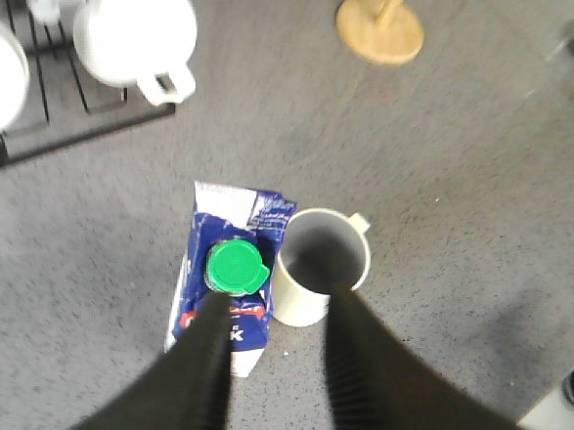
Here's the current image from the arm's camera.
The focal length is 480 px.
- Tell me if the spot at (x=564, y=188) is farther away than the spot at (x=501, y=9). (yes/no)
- No
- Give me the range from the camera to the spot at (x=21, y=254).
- ~45.0 centimetres
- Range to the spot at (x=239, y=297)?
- ~29.4 centimetres
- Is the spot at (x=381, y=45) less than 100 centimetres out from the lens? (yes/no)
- Yes
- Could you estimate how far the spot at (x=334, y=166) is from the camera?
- ~58.7 centimetres
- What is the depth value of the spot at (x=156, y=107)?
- ~55.7 centimetres
